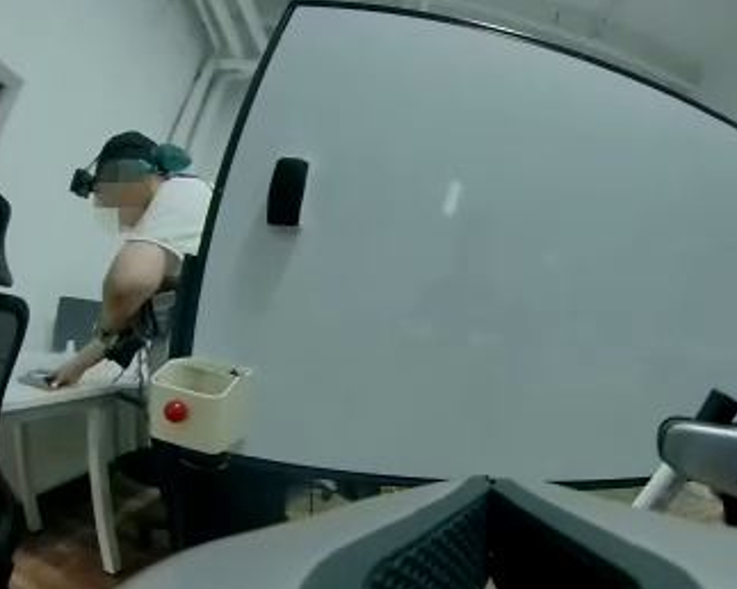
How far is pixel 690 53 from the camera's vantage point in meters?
1.723

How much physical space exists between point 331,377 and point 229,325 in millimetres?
188

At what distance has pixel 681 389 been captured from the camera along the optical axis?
0.462 m

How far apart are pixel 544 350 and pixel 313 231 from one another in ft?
1.392

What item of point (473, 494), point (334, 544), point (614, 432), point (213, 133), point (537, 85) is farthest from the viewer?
point (213, 133)

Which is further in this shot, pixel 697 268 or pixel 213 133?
pixel 213 133

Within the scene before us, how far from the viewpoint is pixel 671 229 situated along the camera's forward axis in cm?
49.8

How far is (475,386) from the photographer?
20.30 inches

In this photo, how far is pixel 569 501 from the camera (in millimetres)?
73

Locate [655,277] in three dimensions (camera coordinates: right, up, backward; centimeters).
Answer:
(52.7, 3.9, -49.3)

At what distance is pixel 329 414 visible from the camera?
0.540m

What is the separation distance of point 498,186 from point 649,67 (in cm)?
307.6

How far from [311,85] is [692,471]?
735mm

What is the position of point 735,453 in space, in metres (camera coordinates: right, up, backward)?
(0.141, -0.066, -0.078)

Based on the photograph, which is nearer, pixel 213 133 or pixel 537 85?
pixel 537 85

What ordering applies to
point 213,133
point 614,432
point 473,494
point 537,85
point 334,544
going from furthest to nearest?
point 213,133
point 537,85
point 614,432
point 473,494
point 334,544

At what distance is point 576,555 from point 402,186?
0.564 meters

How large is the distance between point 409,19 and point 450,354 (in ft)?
2.183

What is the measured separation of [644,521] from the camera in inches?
2.02

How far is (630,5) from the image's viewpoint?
5.356 ft

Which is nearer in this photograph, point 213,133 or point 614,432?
point 614,432

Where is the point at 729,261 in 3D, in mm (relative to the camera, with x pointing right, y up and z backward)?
(751, 85, -471)

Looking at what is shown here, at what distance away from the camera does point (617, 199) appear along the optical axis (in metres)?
0.519
